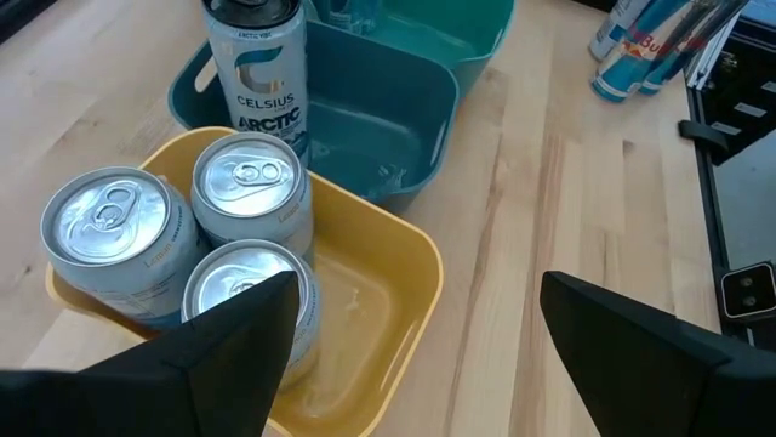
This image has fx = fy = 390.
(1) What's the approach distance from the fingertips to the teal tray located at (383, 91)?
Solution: roughly 29.5 centimetres
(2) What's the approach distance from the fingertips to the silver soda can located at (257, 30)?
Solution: roughly 14.1 centimetres
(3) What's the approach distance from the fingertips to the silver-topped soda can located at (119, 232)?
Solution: roughly 7.4 centimetres
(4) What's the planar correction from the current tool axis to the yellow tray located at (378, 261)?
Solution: left: 2.0 centimetres and down: 7.4 centimetres
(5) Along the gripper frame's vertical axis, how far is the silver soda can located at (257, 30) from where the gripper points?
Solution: up: 8.1 centimetres
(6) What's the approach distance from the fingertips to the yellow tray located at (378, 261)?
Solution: roughly 17.4 centimetres
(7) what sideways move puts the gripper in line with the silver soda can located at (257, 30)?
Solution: left: 8.4 centimetres
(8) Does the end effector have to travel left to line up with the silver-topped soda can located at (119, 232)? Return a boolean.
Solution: true
